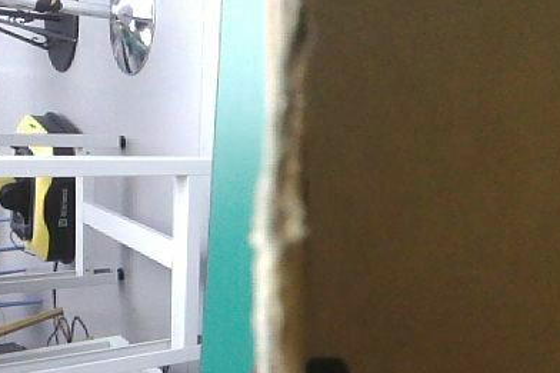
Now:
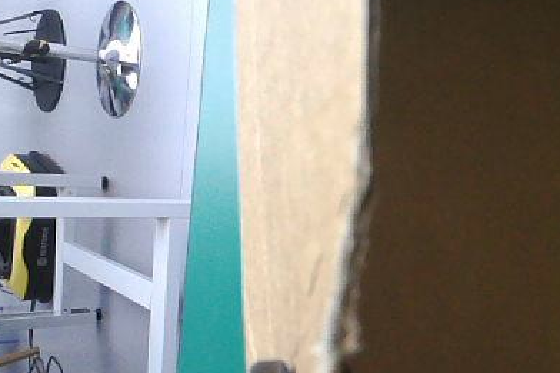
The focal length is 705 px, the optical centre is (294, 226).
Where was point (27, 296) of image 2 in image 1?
[50, 257]
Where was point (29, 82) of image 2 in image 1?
[42, 41]
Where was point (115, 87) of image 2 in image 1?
[129, 44]
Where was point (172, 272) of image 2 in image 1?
[192, 231]
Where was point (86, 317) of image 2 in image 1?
[108, 278]
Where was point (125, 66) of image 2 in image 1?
[138, 21]
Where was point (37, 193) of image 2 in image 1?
[56, 153]
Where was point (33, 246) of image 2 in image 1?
[54, 207]
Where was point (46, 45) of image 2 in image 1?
[58, 1]
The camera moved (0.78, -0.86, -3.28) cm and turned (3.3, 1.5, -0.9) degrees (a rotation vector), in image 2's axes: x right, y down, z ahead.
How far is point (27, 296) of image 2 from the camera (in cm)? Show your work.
In image 1: (50, 257)
Lens distortion: small
With the camera's turn undone = (50, 257) rotated by (-3.3, -1.5, 0.9) degrees = (27, 294)
Parallax in y = 294 − 296 = -2 px, too small to triangulate
Depth ≈ 329.9 cm
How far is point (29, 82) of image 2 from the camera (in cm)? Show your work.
In image 1: (42, 41)
Lens distortion: small
With the camera's turn undone = (42, 41) rotated by (-3.3, -1.5, 0.9) degrees = (27, 78)
Parallax in y = 78 − 82 = -4 px, too small to triangulate
Depth ≈ 369.3 cm
